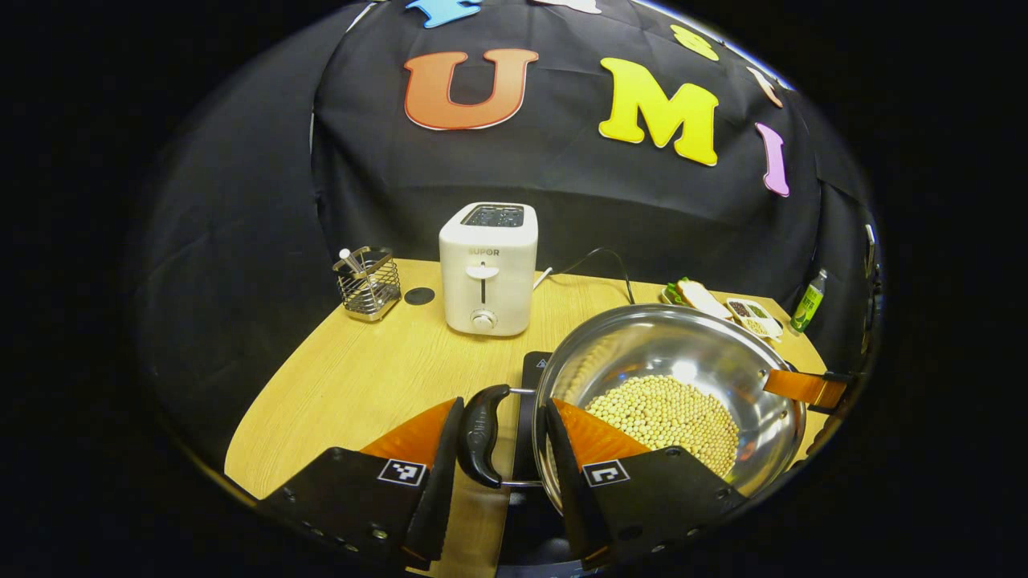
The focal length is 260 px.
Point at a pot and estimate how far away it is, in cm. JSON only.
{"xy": [654, 338], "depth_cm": 20.8}
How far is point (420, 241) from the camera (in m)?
0.583
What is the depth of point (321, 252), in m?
0.527
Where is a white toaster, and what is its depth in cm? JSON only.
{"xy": [491, 234], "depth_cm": 27.1}
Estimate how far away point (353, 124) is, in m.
0.403
